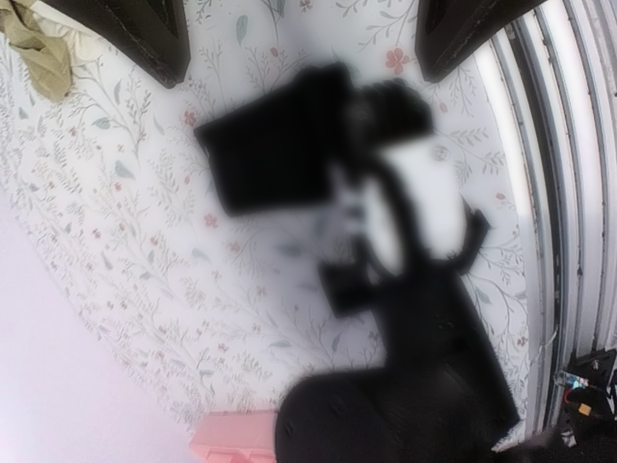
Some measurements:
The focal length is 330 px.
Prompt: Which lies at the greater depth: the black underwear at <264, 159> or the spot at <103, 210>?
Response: The spot at <103, 210>.

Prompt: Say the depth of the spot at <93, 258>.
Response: Roughly 16.4 inches.

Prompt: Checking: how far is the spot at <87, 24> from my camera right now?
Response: Roughly 2.0 inches.

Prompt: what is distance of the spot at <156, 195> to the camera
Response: Roughly 12.8 inches.

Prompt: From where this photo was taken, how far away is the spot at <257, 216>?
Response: Roughly 12.1 inches.

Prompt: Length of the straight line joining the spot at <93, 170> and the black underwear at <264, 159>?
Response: Roughly 9.5 inches.

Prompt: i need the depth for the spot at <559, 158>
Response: Roughly 8.2 inches.

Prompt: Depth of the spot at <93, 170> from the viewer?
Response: Roughly 13.2 inches.

